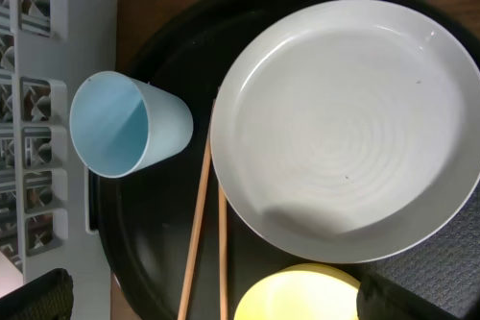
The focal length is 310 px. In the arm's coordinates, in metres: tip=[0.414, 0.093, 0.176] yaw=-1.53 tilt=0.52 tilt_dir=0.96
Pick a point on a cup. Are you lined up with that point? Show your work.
Cup: pixel (132, 120)
Going straight down, the gripper lands at: (304, 190)
Offset right in the image ≈ -0.145 m
Offset up in the image ≈ 0.056 m
Image right, in the arm's axes = (cos(yaw), sin(yaw)) = (cos(-1.53), sin(-1.53)) = (0.041, -0.999)
Image up, in the arm's axes = (-sin(yaw), cos(yaw)) = (0.999, 0.041)
Move = offset right × image right + offset up × image up = -0.145 × (0.041, -0.999) + 0.056 × (0.999, 0.041) = (0.050, 0.147) m
Target = tip + move = (0.414, 0.093) + (0.050, 0.147) = (0.464, 0.240) m
Length of the move = √(0.050² + 0.147²) = 0.155 m
Lined up (within 0.02 m)? 0.155 ≥ 0.02, so no
